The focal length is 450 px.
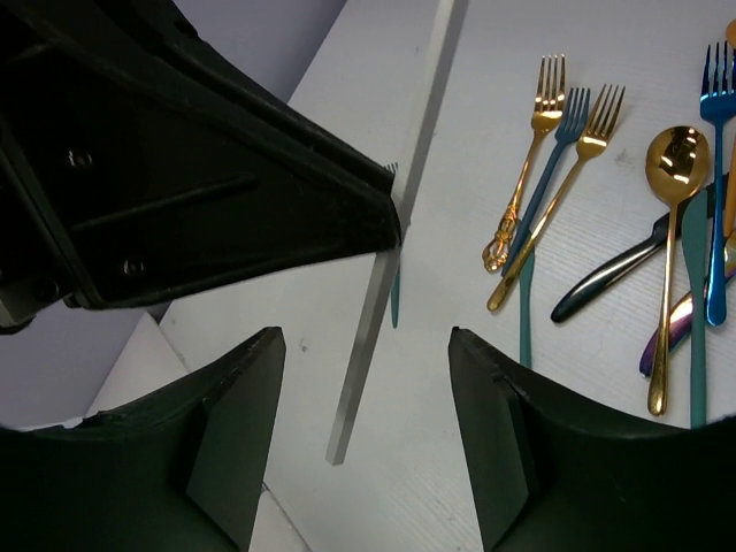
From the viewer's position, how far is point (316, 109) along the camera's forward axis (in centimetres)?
62.9

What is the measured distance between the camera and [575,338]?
0.34 metres

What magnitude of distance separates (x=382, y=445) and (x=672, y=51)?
0.42 meters

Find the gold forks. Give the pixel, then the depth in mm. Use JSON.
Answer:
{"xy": [541, 127], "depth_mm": 415}

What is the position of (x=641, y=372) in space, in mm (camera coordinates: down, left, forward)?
(67, -191, 309)

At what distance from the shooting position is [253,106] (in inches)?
4.64

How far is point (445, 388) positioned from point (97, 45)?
35.5 centimetres

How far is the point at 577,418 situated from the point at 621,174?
35.3 centimetres

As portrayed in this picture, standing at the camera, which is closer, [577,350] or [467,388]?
[467,388]

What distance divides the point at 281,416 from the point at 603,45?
481mm

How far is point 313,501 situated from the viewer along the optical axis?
0.43m

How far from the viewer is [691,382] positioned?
29.1 centimetres

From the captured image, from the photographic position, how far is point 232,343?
573 mm

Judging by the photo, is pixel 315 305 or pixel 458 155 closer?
pixel 458 155

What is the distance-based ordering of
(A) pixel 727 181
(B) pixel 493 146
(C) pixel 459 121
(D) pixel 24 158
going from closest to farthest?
(D) pixel 24 158
(A) pixel 727 181
(B) pixel 493 146
(C) pixel 459 121

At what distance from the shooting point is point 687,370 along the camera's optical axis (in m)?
0.30

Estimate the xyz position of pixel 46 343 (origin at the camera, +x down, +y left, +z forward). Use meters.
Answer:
(0.101, 0.462, 0.652)

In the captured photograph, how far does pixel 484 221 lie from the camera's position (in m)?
0.42
